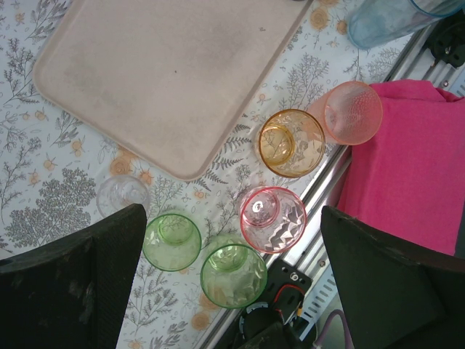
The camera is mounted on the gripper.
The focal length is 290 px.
Question: Does the pale pink tray at (162, 74) sit on the left-hand side of the gripper in this picture?
a) Yes
b) No
Answer: a

Question: The magenta cloth at (404, 187), left or right of the fingertips, and how much?
a) left by 250 millimetres
b) right by 250 millimetres
Answer: b

Question: Determine the axial distance between the fingertips and the pale pink tray at (162, 74).
a) 286 millimetres
b) 147 millimetres
Answer: a

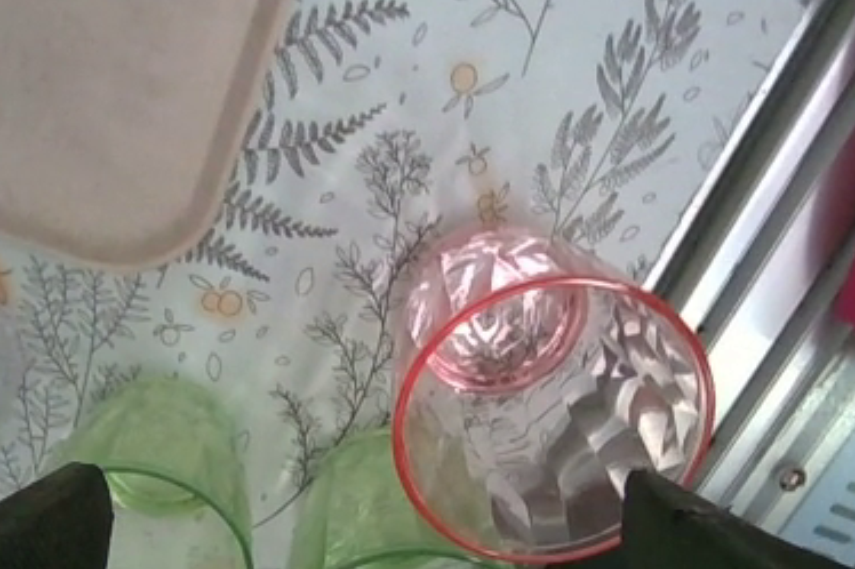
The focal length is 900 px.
Question: Does the pale pink-beige tray at (5, 28) sit on the left-hand side of the gripper in this picture?
a) No
b) Yes
Answer: b

Question: Determine the axial distance between the fingertips and the pale pink-beige tray at (5, 28).
a) 164 millimetres
b) 99 millimetres
Answer: a

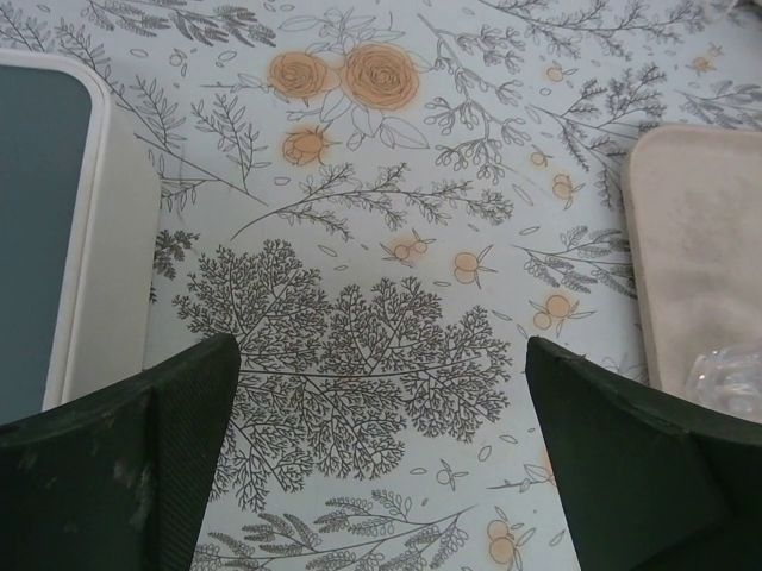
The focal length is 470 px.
Question: Does the pale pink tray at (692, 179) sit on the left-hand side of the gripper in this picture?
a) Yes
b) No
Answer: b

Question: Determine the axial distance between the fingertips and the pale pink tray at (692, 179).
a) 807 millimetres
b) 429 millimetres
c) 121 millimetres
d) 228 millimetres
Answer: c

